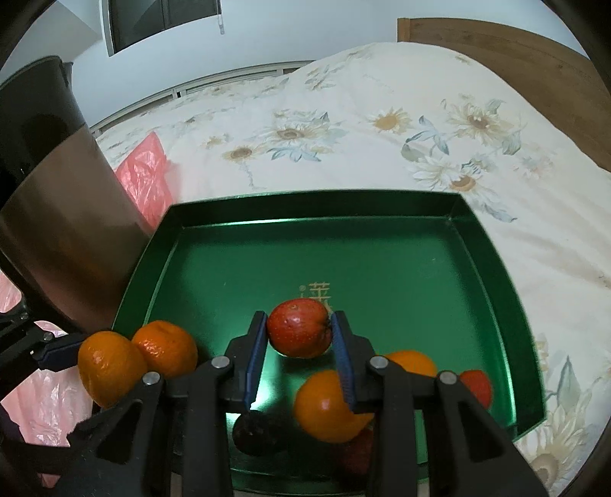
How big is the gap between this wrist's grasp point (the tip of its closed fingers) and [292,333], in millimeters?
27

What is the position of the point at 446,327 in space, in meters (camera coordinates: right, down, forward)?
(0.107, 0.051, 0.141)

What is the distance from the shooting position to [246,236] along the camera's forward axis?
0.21 meters

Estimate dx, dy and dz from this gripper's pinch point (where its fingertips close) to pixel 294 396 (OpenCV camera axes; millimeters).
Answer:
(-4, 47, -7)

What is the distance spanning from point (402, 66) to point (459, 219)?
0.51 meters

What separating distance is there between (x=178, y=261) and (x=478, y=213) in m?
0.33

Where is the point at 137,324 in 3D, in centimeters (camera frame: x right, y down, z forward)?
(-13.1, 5.5, 15.1)

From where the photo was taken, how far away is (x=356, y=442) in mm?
85

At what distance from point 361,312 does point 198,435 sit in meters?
0.13

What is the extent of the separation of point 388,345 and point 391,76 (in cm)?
59.2

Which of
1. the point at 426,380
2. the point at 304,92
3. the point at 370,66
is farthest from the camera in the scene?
the point at 304,92

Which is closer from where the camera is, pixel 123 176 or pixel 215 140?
pixel 123 176

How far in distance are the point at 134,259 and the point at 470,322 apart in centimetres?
27.6

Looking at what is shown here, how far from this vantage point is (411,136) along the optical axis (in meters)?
0.33

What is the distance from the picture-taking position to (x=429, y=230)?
0.20 metres

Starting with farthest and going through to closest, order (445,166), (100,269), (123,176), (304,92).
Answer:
(304,92)
(445,166)
(123,176)
(100,269)

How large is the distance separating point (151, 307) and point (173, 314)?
1.03 inches

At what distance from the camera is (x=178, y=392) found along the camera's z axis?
0.208 ft

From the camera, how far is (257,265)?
0.19m

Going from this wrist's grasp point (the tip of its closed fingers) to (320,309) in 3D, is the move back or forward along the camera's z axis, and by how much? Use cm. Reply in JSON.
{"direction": "back", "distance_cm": 1.9}

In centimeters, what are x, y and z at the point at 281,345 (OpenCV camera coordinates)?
(-0.8, 4.2, 10.4)

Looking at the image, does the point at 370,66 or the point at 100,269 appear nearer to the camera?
the point at 100,269

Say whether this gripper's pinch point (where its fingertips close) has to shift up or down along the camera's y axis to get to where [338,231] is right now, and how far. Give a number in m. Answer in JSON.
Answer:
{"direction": "up", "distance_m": 0.059}

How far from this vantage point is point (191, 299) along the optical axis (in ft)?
0.56

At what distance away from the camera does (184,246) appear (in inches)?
8.34

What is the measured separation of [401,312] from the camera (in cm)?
15.3

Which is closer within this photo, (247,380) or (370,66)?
(247,380)
